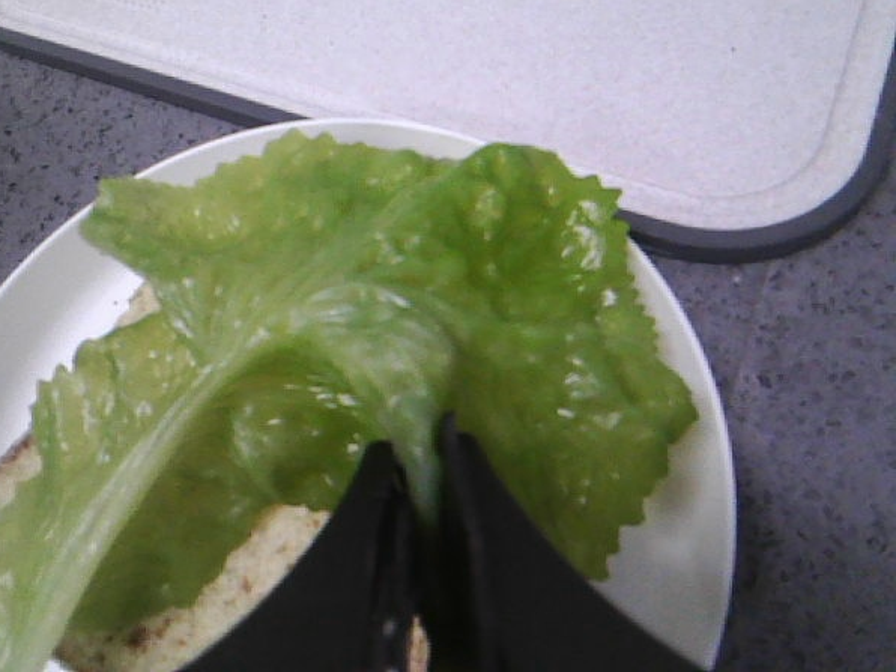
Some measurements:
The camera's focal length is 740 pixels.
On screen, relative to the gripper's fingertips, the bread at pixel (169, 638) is lower.
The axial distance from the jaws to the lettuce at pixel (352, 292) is 2.2 cm.
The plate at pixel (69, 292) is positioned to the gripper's left.
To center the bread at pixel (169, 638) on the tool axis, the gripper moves 5.1 cm to the left and 4.6 cm down.
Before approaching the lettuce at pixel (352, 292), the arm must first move 1.3 cm to the left and 2.6 cm up.
